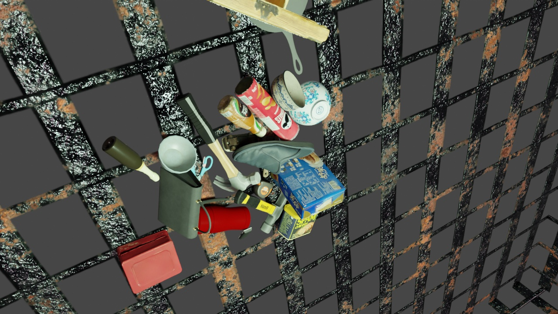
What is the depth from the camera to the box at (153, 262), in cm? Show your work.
Opposite edges: (123, 271), (176, 251)
Actual size across the line of sight: about 16.8 cm
Size in the image = sqrt((176 - 123)^2 + (271 - 251)^2) = 57 px
Focal length: about 400 px
Depth = focal length * actual size / size in the image = 400 * 16.8 / 57 = 117.9 cm
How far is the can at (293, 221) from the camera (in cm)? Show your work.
Opposite edges: (280, 217), (311, 229)
Actual size across the line of sight: about 12.0 cm
Size in the image = sqrt((311 - 280)^2 + (229 - 217)^2) = 33 px
Depth = focal length * actual size / size in the image = 400 * 12.0 / 33 = 145.5 cm
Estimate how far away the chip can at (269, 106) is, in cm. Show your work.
Opposite edges: (239, 81), (294, 138)
Actual size across the line of sight: about 22.9 cm
Size in the image = sqrt((294 - 239)^2 + (138 - 81)^2) = 79 px
Depth = focal length * actual size / size in the image = 400 * 22.9 / 79 = 115.9 cm
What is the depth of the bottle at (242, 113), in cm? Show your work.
Opposite edges: (220, 99), (264, 135)
Actual size across the line of sight: about 16.1 cm
Size in the image = sqrt((264 - 220)^2 + (135 - 99)^2) = 57 px
Depth = focal length * actual size / size in the image = 400 * 16.1 / 57 = 113.0 cm
